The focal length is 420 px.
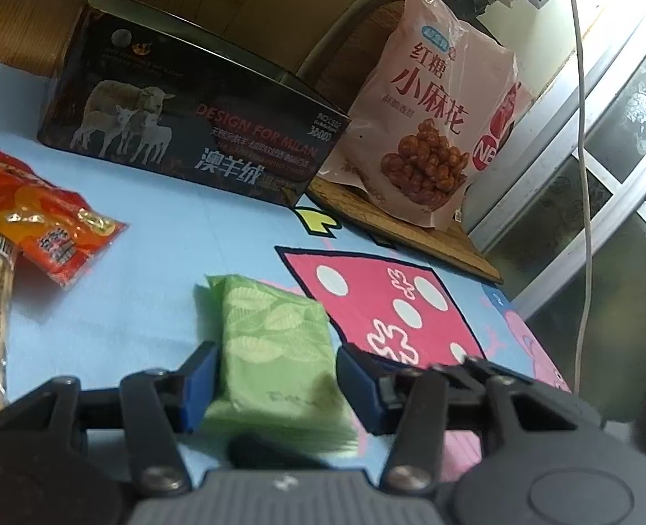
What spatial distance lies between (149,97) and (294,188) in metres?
0.14

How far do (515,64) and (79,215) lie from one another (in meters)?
0.46

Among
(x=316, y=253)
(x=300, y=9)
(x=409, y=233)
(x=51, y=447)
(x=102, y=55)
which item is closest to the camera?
(x=51, y=447)

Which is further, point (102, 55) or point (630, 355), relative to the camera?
point (630, 355)

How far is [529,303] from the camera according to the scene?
0.58m

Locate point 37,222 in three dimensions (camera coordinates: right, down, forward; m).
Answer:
(-0.106, -0.015, 0.129)

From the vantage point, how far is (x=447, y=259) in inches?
17.59

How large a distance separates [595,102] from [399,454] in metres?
0.73

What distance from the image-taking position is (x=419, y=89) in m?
0.38

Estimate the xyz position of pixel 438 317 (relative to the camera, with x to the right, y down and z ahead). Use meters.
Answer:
(0.096, 0.045, 0.336)

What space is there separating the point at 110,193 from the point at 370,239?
23.2 centimetres

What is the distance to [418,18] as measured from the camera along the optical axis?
34.9 cm

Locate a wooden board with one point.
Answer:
(416, 230)

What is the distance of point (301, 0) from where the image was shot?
33.1 cm

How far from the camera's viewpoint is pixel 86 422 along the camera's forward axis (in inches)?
3.21

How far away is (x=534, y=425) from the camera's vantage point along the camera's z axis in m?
0.08

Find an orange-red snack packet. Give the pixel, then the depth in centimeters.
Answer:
(17, 208), 12.6 centimeters

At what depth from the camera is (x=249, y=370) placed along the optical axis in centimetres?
13.8

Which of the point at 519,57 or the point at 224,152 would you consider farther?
the point at 519,57

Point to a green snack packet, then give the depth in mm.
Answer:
(275,347), 152 mm
